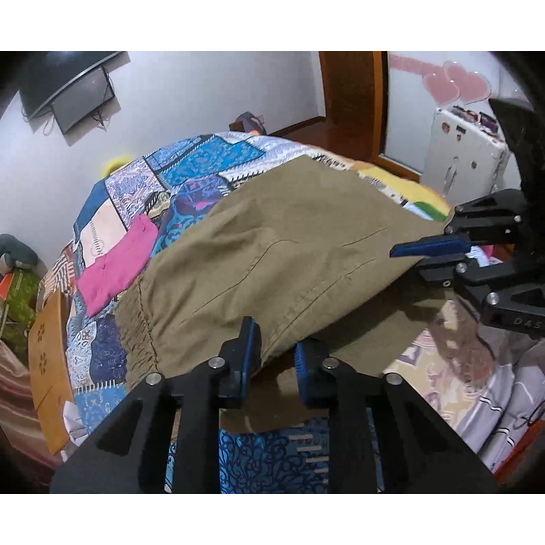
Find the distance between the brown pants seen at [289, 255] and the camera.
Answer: It's 14.6 centimeters away.
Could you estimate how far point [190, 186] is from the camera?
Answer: Depth: 34.5 centimeters.
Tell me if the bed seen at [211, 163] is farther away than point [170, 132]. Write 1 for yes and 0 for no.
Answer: 0
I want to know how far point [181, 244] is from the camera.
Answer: It's 16.7 centimeters away.
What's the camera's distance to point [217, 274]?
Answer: It's about 15.8 centimeters away.
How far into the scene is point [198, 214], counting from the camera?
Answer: Roughly 29.9 centimeters.
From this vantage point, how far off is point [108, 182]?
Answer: Close to 50.3 centimeters.
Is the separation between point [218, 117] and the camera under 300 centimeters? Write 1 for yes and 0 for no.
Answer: 1
